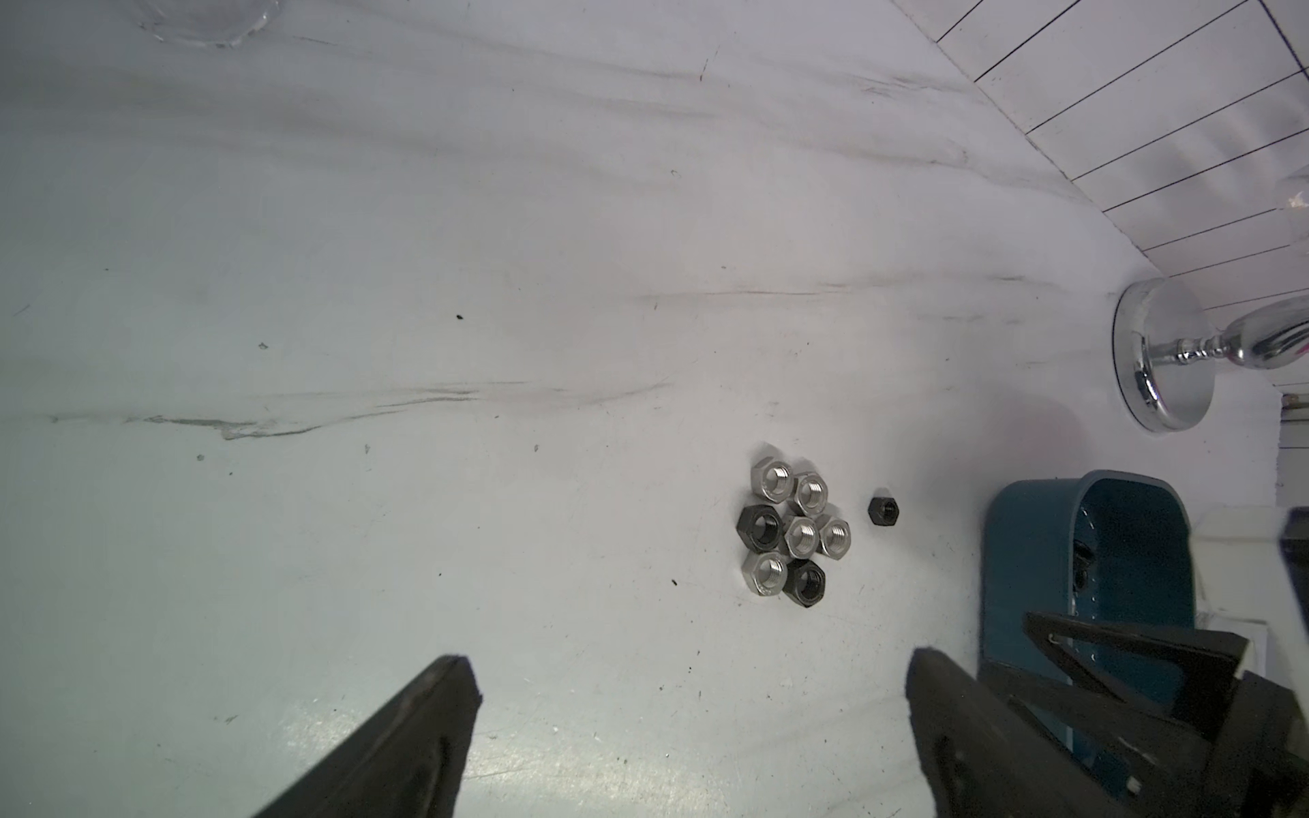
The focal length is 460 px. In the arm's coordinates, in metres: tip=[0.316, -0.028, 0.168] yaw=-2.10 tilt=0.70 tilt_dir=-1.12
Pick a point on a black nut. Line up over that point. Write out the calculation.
Black nut: pixel (761, 521)
Spot straight below the gripper: (546, 545)
Error right in the image: about 0.126 m
Error up in the image: about 0.004 m
Image right, in the arm's axes = (cos(yaw), sin(yaw)) = (cos(-2.10), sin(-2.10)) = (-0.505, -0.863)
Image up, in the arm's axes = (-sin(yaw), cos(yaw)) = (0.863, -0.505)
Move = error right * image right + error up * image up = 0.126 * (-0.505, -0.863) + 0.004 * (0.863, -0.505) = (-0.060, -0.111) m
Target = tip + move = (0.316, -0.028) + (-0.060, -0.111) = (0.256, -0.139) m
Distance to move = sqrt((-0.060)^2 + (-0.111)^2) = 0.126 m
Lined up already (within 0.02 m)? 0.126 >= 0.02, so no
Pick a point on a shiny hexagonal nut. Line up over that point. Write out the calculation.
Shiny hexagonal nut: pixel (765, 572)
Spot straight below the gripper: (546, 545)
Error right in the image: about 0.130 m
Error up in the image: about -0.024 m
Image right, in the arm's axes = (cos(yaw), sin(yaw)) = (cos(-2.10), sin(-2.10)) = (-0.505, -0.863)
Image up, in the arm's axes = (-sin(yaw), cos(yaw)) = (0.863, -0.505)
Move = error right * image right + error up * image up = 0.130 * (-0.505, -0.863) + (-0.024) * (0.863, -0.505) = (-0.086, -0.100) m
Target = tip + move = (0.316, -0.028) + (-0.086, -0.100) = (0.230, -0.128) m
Distance to move = sqrt((-0.086)^2 + (-0.100)^2) = 0.132 m
Lined up already (within 0.02 m)? 0.132 >= 0.02, so no
